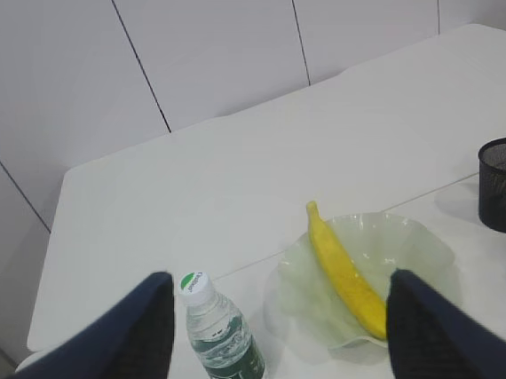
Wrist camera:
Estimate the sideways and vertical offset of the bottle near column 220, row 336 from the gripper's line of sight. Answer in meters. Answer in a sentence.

In the plane at right angles to the fingers, the tool must move to align with the bottle near column 220, row 336 by 0.053 metres to the left and 0.214 metres down.

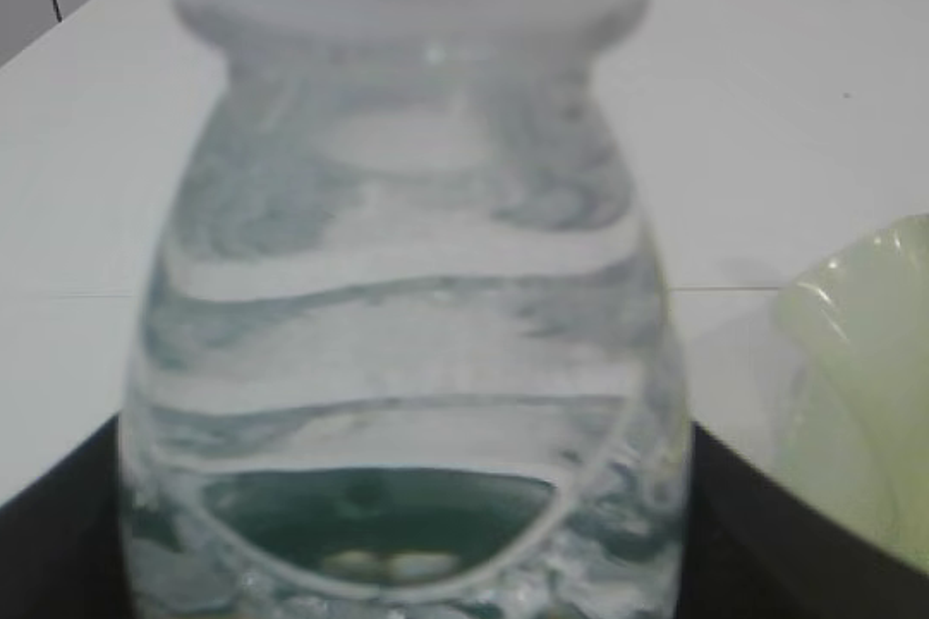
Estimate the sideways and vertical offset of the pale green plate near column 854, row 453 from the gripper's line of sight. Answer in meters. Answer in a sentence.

In the plane at right angles to the fingers, the tool must move to align with the pale green plate near column 854, row 453 by 0.101 metres to the right and 0.043 metres down.

